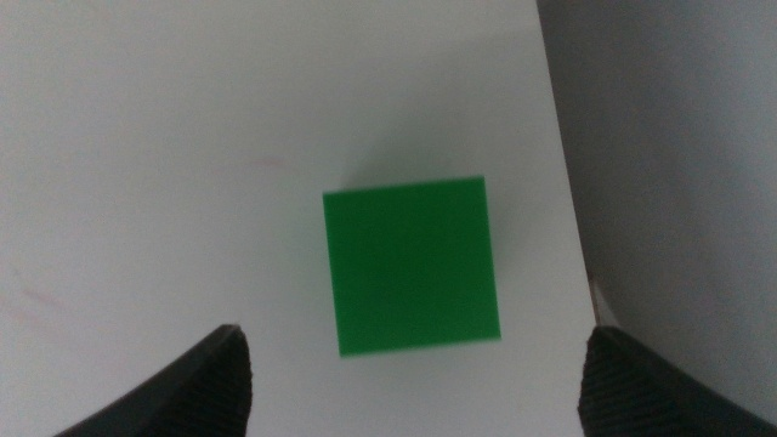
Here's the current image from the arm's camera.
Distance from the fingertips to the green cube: 4.6 cm.
